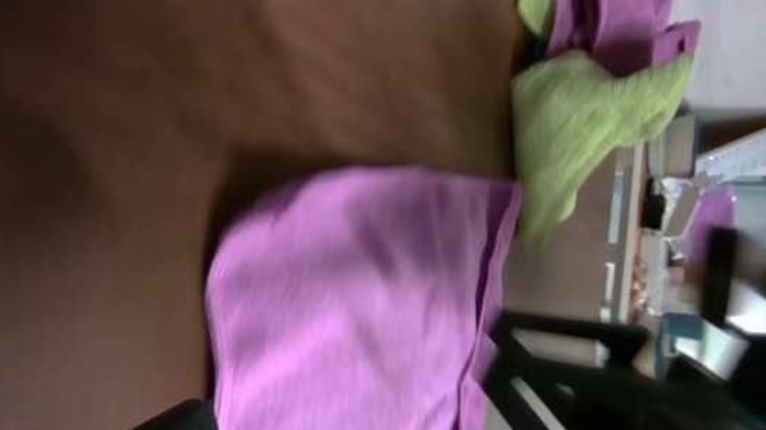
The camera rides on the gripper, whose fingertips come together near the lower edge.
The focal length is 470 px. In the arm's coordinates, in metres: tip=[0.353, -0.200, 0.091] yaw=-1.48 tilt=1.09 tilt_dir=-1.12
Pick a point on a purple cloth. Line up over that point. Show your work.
Purple cloth: at (614, 28)
Spot straight below the gripper: (130, 341)
Gap right in the picture ≈ 0.351 m
Gap up in the picture ≈ 0.186 m
Picture right, in the arm's axes = (cos(yaw), sin(yaw)) = (cos(-1.48), sin(-1.48)) = (0.091, -0.996)
Picture up, in the arm's axes = (-sin(yaw), cos(yaw)) = (0.996, 0.091)
Move = gap right × picture right + gap up × picture up = 0.351 × (0.091, -0.996) + 0.186 × (0.996, 0.091) = (0.217, -0.333) m
Target = tip + move = (0.353, -0.200) + (0.217, -0.333) = (0.570, -0.533) m
Length of the move = √(0.217² + (-0.333)²) = 0.397 m
Lined up to begin with (within 0.02 m)? 0.397 ≥ 0.02, so no
